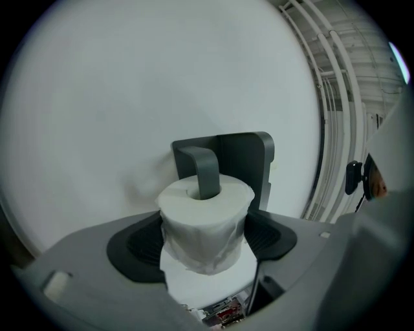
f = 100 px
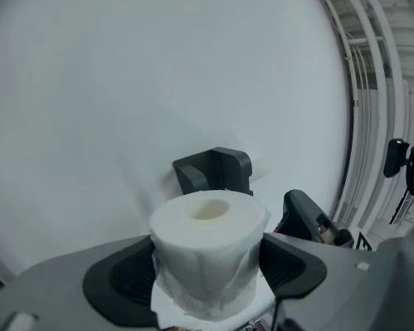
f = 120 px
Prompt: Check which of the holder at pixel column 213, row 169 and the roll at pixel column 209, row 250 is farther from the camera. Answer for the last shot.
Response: the holder

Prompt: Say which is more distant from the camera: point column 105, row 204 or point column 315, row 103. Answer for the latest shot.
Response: point column 315, row 103

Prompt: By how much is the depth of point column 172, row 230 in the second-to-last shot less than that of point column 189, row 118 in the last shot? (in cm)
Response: 14.2 cm

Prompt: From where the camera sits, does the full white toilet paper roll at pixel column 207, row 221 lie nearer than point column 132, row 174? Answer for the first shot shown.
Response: yes

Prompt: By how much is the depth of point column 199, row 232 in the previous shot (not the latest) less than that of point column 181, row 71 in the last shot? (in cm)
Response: 12.4 cm

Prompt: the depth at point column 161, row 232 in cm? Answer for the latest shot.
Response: about 6.2 cm

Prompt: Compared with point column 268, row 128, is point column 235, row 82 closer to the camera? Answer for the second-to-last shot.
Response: yes

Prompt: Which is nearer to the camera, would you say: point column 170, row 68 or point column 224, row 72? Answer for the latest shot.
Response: point column 170, row 68

